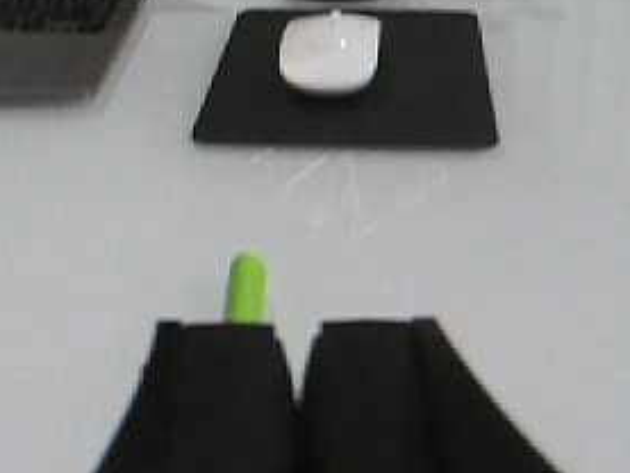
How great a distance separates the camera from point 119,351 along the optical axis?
1.438ft

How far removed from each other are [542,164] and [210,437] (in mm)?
489

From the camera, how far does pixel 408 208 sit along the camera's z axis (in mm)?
531

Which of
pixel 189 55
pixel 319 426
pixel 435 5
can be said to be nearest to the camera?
pixel 319 426

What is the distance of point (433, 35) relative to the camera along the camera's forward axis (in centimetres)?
71.9

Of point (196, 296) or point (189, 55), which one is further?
point (189, 55)

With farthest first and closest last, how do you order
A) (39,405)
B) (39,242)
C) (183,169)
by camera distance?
(183,169), (39,242), (39,405)

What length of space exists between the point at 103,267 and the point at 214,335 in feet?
1.270

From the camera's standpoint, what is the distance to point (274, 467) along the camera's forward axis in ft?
0.319

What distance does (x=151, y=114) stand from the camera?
62.3cm

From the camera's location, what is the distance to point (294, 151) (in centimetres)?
58.3

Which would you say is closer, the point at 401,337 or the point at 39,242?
the point at 401,337

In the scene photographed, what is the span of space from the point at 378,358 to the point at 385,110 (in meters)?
0.516

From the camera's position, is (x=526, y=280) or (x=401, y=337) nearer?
(x=401, y=337)

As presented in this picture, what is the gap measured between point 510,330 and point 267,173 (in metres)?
0.165

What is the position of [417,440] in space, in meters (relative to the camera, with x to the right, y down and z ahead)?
(0.009, 0.018, 0.101)

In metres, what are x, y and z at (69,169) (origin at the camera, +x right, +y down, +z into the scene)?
(-0.125, -0.034, 0.567)

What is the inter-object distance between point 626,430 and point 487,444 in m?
0.321

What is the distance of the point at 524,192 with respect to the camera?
0.545 meters

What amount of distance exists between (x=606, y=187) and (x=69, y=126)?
286 mm

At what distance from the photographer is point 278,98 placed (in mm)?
633

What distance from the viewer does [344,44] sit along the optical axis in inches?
25.47

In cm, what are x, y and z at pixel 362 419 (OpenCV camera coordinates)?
(0.4, 1.6, 10.4)
